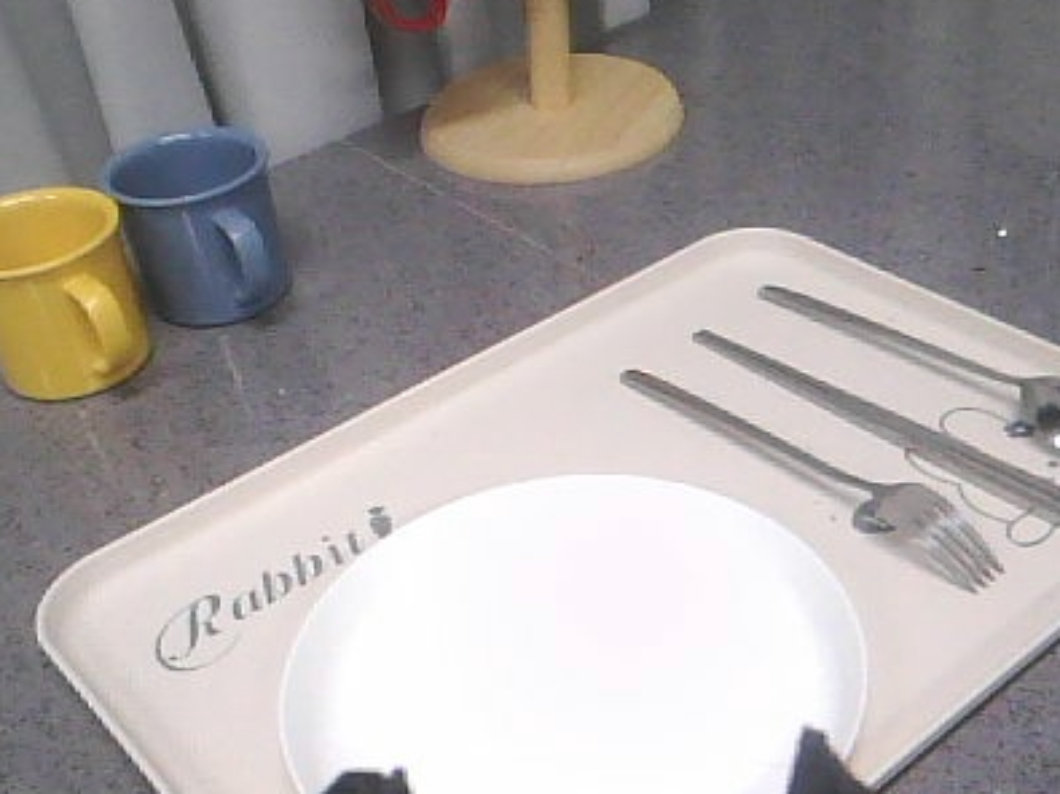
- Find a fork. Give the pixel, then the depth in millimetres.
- (905, 508), 483 millimeters
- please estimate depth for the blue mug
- 579 millimeters.
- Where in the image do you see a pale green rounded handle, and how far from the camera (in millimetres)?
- Not in frame.
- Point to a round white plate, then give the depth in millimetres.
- (572, 685), 426 millimeters
